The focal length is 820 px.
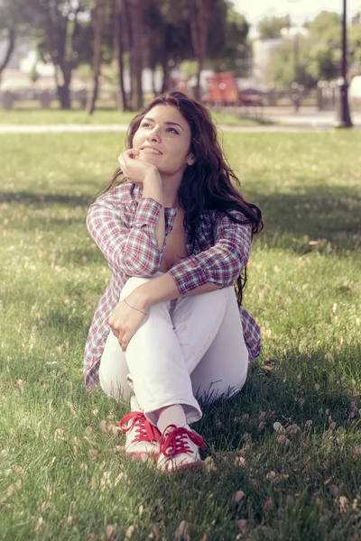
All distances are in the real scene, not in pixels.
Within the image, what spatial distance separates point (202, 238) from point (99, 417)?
3.24ft

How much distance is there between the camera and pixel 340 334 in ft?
15.7

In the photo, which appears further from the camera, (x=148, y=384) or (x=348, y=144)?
(x=348, y=144)

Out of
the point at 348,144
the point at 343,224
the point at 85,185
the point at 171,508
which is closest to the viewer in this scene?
the point at 171,508

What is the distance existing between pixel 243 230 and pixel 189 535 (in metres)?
1.63

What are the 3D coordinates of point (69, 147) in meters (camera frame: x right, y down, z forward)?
(-2.31, -2.57, 17.14)

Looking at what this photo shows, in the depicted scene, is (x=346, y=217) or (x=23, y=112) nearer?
(x=346, y=217)

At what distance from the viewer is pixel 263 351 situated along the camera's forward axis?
15.0 ft

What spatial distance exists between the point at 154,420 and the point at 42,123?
2468 centimetres

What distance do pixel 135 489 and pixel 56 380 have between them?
1.23 metres

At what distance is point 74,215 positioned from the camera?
29.8 ft

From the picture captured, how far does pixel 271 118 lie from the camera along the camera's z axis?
30734mm

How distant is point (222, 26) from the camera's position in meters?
54.0

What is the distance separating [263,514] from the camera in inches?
110

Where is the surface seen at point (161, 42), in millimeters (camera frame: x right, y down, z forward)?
(-1215, -14267, 51344)

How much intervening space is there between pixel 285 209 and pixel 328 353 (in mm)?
5111

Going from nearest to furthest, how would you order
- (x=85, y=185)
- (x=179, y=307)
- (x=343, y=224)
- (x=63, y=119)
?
(x=179, y=307) → (x=343, y=224) → (x=85, y=185) → (x=63, y=119)

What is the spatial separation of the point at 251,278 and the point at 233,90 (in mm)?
25112

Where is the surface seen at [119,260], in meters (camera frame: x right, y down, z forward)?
(-0.27, -0.05, 3.58)

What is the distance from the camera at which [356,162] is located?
1428cm

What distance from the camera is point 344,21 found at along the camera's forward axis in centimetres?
2144

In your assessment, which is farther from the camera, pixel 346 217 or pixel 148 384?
pixel 346 217

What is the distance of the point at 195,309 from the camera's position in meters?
3.49
